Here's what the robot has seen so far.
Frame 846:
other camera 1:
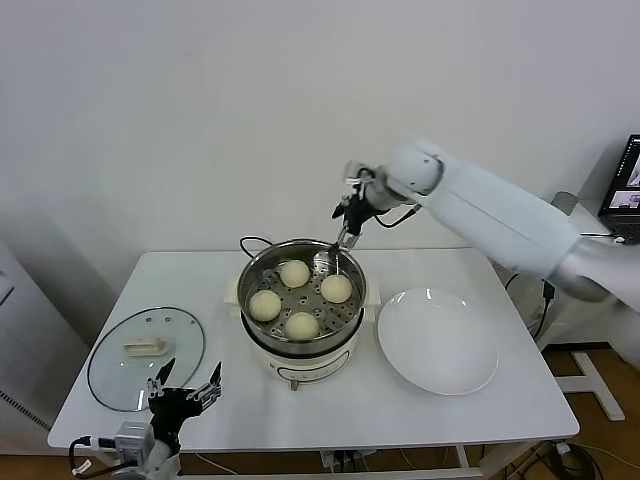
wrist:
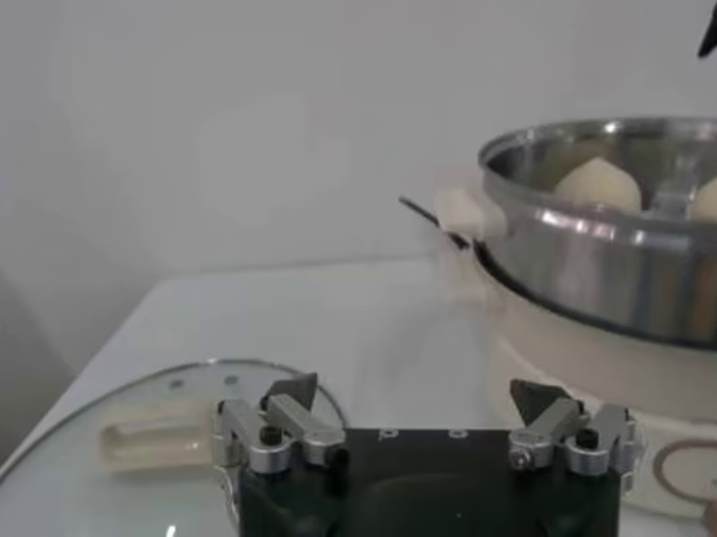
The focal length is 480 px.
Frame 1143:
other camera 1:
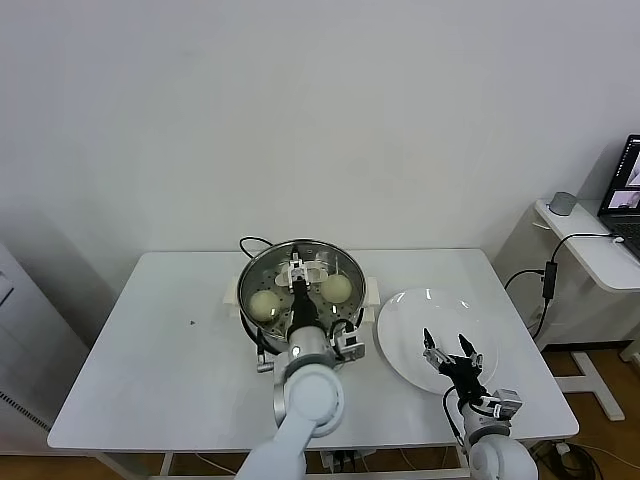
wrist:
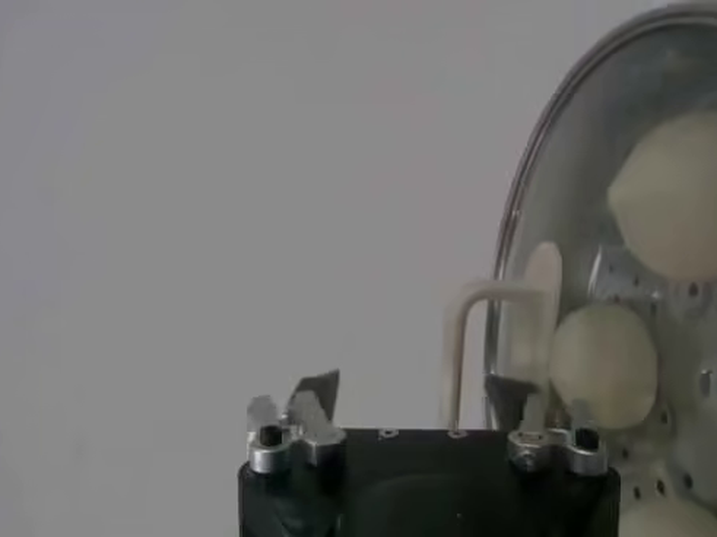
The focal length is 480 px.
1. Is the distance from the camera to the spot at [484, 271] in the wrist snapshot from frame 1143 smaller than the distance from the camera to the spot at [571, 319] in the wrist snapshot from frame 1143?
No.
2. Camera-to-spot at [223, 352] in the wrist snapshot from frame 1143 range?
0.515 m.
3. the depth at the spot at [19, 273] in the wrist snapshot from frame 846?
0.711 m.
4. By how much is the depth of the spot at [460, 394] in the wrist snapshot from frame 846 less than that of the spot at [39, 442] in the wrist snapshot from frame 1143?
0.133 m.
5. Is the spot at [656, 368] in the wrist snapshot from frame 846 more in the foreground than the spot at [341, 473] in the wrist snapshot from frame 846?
No.
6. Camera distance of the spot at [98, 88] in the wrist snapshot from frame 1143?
0.450 m.
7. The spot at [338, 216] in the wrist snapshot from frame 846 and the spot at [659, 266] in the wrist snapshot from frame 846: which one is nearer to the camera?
The spot at [659, 266] in the wrist snapshot from frame 846.
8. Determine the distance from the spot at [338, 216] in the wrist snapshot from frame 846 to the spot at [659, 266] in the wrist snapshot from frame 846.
0.485 m.
